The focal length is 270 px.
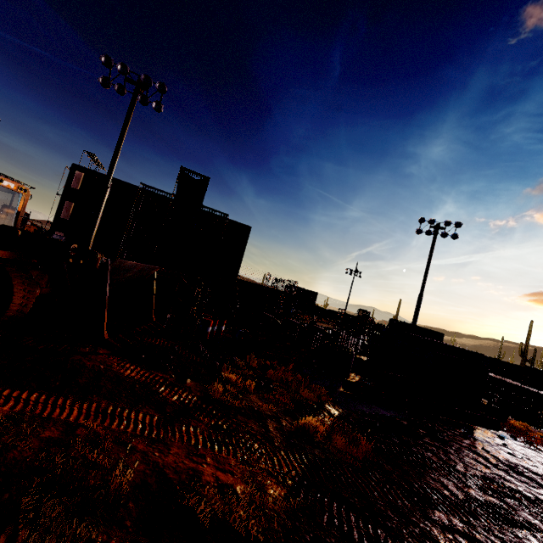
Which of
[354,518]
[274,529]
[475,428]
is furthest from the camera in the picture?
[475,428]

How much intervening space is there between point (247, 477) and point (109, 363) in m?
4.62

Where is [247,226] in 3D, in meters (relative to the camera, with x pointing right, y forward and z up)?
(-3.73, 41.84, 6.86)

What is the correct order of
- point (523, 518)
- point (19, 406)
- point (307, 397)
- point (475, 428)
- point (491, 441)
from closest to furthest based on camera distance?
1. point (19, 406)
2. point (523, 518)
3. point (307, 397)
4. point (491, 441)
5. point (475, 428)

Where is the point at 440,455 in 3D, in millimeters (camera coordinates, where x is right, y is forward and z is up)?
(4695, 7531, -5095)

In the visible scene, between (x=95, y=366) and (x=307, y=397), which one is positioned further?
(x=307, y=397)

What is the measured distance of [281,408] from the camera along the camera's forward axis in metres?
7.70

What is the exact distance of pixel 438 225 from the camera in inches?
811

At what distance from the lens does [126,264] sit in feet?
26.6

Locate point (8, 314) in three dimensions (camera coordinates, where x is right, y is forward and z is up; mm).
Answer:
(-7065, 7305, -1153)

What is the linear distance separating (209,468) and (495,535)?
5.26 meters

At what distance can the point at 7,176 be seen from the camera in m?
8.68

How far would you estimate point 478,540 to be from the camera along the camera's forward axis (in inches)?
182

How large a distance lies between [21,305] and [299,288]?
45.1 m

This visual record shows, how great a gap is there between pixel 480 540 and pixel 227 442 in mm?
4642

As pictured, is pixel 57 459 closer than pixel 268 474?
Yes

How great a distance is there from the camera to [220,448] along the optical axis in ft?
16.8

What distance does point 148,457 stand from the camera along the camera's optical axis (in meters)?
4.29

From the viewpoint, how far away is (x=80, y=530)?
2.98 meters

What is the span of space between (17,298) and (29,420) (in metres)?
4.43

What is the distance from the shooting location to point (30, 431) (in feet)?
13.9

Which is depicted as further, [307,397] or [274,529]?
[307,397]

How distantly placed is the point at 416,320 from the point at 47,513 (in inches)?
851
